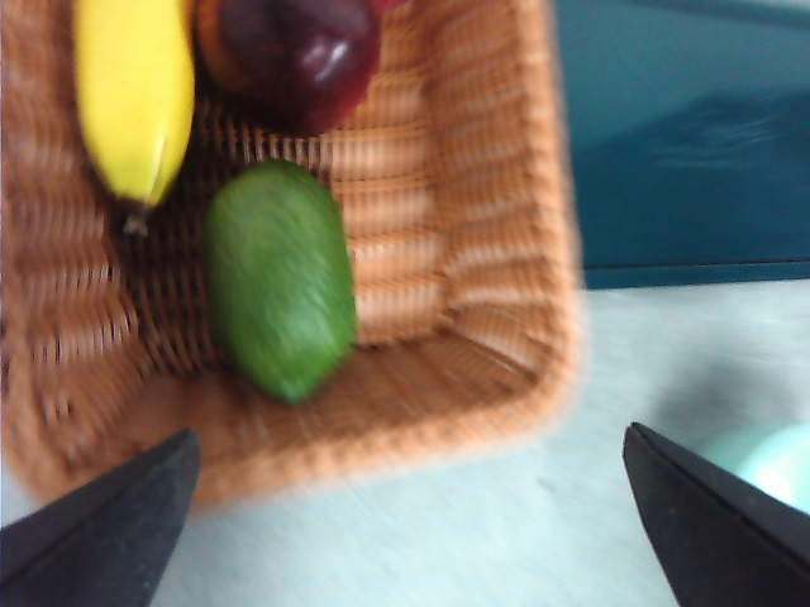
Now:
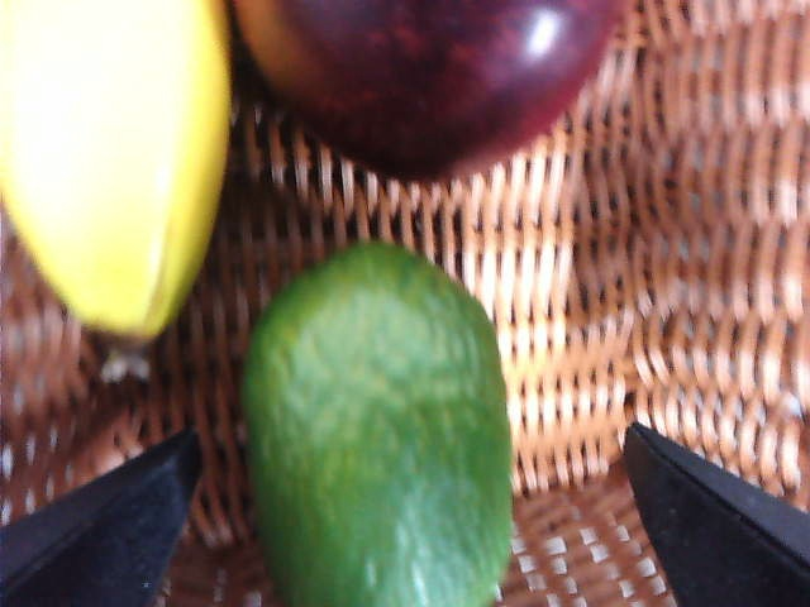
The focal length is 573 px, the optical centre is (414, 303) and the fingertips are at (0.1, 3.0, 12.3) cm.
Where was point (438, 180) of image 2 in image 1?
[311, 146]
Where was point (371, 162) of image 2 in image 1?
[268, 124]
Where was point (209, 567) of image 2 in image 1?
[180, 386]
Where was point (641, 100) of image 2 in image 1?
[428, 110]
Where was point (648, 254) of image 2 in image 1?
[439, 197]
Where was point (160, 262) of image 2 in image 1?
[159, 162]
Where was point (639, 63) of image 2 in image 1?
[426, 88]
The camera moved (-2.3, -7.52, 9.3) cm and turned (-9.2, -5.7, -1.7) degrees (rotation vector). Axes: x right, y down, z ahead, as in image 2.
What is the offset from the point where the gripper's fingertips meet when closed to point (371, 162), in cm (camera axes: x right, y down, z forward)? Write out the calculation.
In image 1: (268, 124)
Lens distortion: small
With the camera's turn undone = (268, 124) rotated by (9.2, 5.7, 1.7) degrees = (327, 18)
Parallax in y = 18 - 162 = -144 px
Pixels from centre = 18 - 303 = -285 px
Depth = (focal length * move down - pixels from centre * move ahead) / parallax = (573 * (-7.52) - (-285) * 9.3) / (-144) = (-4308.96 - (-2650.5)) / (-144) = -1658.46 / (-144) = 11.5 cm
Right of the camera = (x - centre x) * depth / focal length = (371 - 414) * 11.5 / 573 = -0.9 cm
Down from the camera = (y - centre y) * depth / focal length = (162 - 303) * 11.5 / 573 = -2.8 cm
Offset = (right, down, depth) - fingertips = (-0.9, -2.8, 11.5) - (0.1, 3.0, 12.3) = (-1.0, -5.8, -0.8) cm
Between the fingers? no
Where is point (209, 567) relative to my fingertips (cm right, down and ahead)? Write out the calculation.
In image 1: (180, 386)
Lens distortion: small
With the camera's turn undone = (180, 386) rotated by (9.2, 5.7, 1.7) degrees = (245, 286)
Parallax in y = 286 - 567 = -281 px
Pixels from centre = 286 - 303 = -17 px
Depth = (focal length * move down - pixels from centre * move ahead) / parallax = (573 * (-7.52) - (-17) * 9.3) / (-281) = (-4308.96 - (-158.1)) / (-281) = -4150.86 / (-281) = 14.8 cm
Right of the camera = (x - centre x) * depth / focal length = (209 - 414) * 14.8 / 573 = -5.3 cm
Down from the camera = (y - centre y) * depth / focal length = (567 - 303) * 14.8 / 573 = 6.8 cm
Offset = (right, down, depth) - fingertips = (-5.3, 6.8, 14.8) - (0.1, 3.0, 12.3) = (-5.4, 3.8, 2.5) cm
Between the fingers? no
